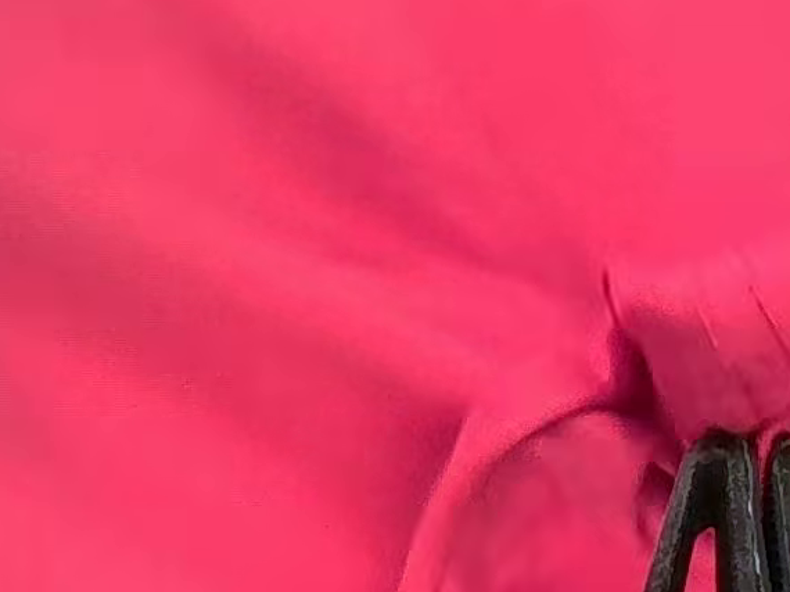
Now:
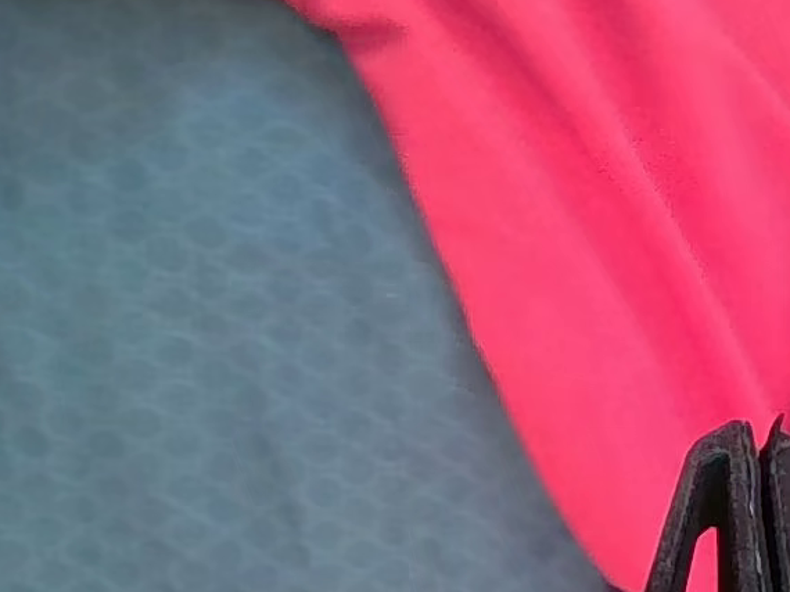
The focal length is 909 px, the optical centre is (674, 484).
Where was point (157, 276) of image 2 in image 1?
out of view
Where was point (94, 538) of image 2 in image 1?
out of view
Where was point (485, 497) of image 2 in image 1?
out of view
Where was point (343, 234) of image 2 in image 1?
out of view
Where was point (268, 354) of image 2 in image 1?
out of view
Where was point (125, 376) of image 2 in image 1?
out of view
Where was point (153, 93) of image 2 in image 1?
out of view
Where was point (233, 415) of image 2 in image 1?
out of view
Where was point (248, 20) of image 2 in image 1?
out of view
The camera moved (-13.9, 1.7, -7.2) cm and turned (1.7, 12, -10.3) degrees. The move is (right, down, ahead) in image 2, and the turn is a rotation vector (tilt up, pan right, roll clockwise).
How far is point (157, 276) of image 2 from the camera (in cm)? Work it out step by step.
In image 1: out of view, so can't triangulate
Depth by eye ≈ 17.3 cm
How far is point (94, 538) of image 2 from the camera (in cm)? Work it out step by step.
In image 1: out of view, so can't triangulate
Depth by eye ≈ 18.3 cm
